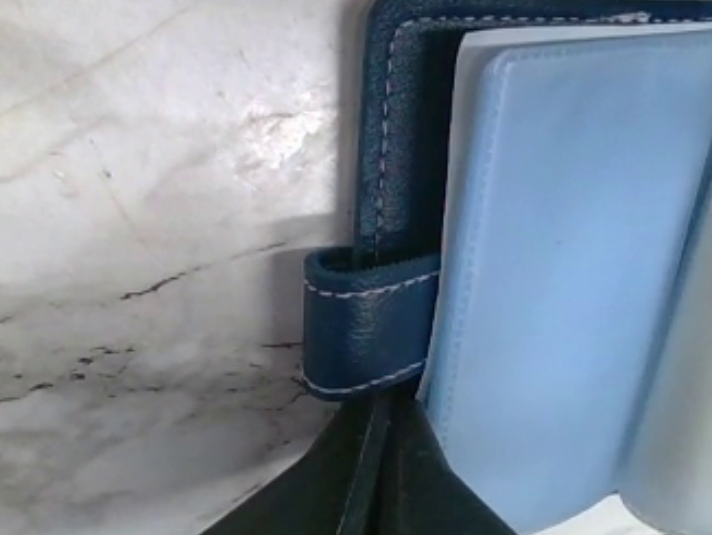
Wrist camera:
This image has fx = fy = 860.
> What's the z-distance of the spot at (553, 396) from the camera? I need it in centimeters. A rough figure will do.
Approx. 16 centimeters
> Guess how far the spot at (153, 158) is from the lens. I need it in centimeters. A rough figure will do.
Approx. 12 centimeters
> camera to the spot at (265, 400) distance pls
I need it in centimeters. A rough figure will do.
Approx. 14 centimeters
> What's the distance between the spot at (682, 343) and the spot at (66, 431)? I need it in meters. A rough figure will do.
Approx. 0.11 meters
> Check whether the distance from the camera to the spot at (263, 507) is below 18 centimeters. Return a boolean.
True
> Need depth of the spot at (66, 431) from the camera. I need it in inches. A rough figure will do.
Approx. 5 inches
